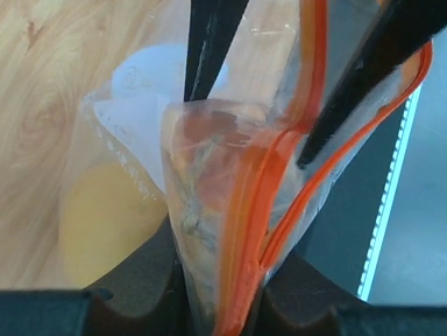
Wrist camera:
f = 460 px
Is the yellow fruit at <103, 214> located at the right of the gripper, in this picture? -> no
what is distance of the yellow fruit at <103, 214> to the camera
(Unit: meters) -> 0.338 m
